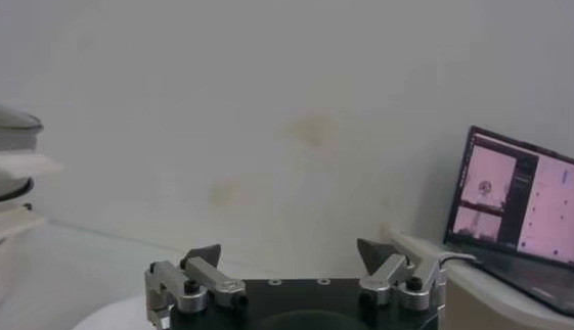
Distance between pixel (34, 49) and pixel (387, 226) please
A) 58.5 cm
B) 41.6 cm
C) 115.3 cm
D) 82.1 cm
D
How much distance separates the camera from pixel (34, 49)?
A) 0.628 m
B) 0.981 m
A
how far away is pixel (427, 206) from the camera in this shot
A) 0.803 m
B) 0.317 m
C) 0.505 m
A
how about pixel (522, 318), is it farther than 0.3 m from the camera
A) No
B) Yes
B
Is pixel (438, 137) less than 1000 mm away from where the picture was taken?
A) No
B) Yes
B
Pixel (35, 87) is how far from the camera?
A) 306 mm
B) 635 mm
B
